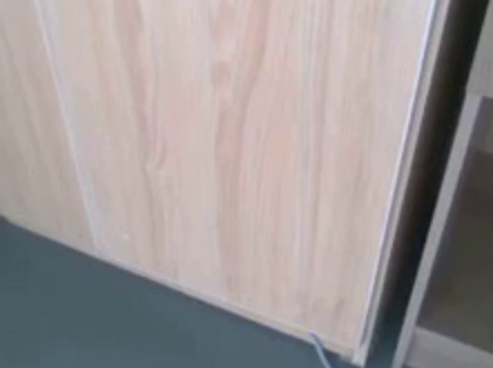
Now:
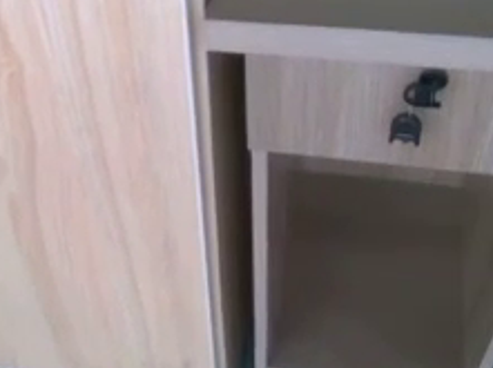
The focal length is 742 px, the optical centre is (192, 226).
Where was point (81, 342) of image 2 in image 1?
[244, 263]
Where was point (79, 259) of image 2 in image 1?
[268, 177]
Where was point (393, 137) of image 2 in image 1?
out of view
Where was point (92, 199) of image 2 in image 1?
[300, 118]
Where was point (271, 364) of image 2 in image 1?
[420, 323]
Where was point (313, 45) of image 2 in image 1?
out of view
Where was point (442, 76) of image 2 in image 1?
out of view
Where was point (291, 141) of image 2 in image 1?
out of view
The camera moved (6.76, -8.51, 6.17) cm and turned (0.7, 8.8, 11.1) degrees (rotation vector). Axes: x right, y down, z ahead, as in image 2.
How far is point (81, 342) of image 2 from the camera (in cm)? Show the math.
Match in image 1: (244, 263)
Lens distortion: small
Corrected for the turn = (244, 263) rotated by (-0.7, -8.8, -11.1) degrees = (138, 272)
Disparity in y = 272 - 342 = -70 px
Pixels from centre = 272 - 226 = 46 px
Depth = (focal length * move down - pixels from centre * move ahead) / disparity = (742 * (-8.51) - 46 * 6.17) / (-70) = (-6314.42 - 283.82) / (-70) = -6598.24 / (-70) = 94.3 cm
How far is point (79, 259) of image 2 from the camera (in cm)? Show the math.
Match in image 1: (268, 177)
Lens distortion: small
Corrected for the turn = (268, 177) rotated by (-0.7, -8.8, -11.1) degrees = (144, 184)
Disparity in y = 184 - 259 = -75 px
Pixels from centre = 184 - 226 = -42 px
Depth = (focal length * move down - pixels from centre * move ahead) / disparity = (742 * (-8.51) - (-42) * 6.17) / (-75) = (-6314.42 - (-259.14)) / (-75) = -6055.28 / (-75) = 80.7 cm
